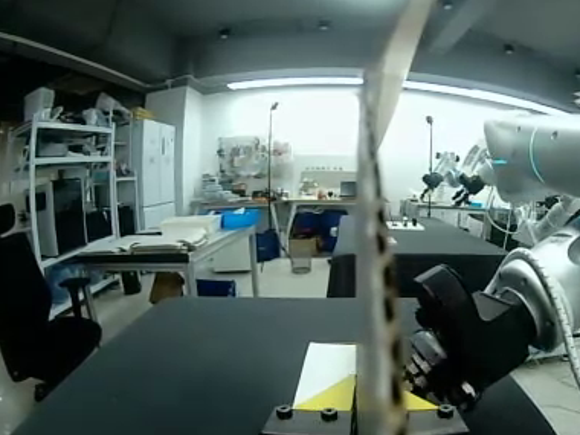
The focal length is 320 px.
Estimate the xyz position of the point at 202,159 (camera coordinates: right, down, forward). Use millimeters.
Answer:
(-1427, -944, 4992)

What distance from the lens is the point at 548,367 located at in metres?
1.260

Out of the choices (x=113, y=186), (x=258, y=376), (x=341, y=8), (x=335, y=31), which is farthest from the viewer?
(x=335, y=31)

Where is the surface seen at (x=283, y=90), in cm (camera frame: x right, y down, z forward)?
(-18.4, -198.2, 478.6)

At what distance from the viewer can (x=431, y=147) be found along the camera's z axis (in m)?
4.188

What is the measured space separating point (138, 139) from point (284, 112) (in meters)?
2.260

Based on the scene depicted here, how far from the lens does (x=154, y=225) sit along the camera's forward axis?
383.0 centimetres

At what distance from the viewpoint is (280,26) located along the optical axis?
4071 millimetres

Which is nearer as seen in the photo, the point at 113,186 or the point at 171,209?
the point at 113,186

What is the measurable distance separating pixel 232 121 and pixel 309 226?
2.116m

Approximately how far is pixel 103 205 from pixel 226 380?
352.1 cm

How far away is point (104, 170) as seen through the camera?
3029 mm

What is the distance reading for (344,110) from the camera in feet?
15.298

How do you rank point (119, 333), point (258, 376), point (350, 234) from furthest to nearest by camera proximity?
point (350, 234), point (119, 333), point (258, 376)

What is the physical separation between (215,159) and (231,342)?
471.3 centimetres

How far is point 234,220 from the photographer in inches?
79.21

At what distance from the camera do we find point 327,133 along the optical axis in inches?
186.35

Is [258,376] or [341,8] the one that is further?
[341,8]

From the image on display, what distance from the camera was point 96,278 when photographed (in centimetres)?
287.7

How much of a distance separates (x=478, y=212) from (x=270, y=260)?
107.10 inches

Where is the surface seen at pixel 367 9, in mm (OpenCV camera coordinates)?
(789, -2704, 3426)

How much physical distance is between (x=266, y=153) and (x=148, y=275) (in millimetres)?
2452

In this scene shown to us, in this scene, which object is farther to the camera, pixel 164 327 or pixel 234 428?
pixel 164 327
